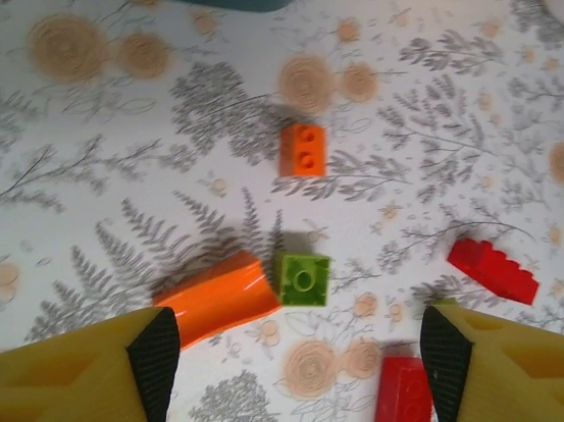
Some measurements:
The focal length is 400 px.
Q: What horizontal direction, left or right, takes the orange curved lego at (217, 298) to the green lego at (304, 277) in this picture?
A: right
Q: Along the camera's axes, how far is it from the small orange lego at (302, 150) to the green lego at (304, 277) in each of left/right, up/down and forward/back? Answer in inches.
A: 0.1 to the right / 3.1 down / 0.3 forward
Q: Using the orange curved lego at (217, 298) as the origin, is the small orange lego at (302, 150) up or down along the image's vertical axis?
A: up
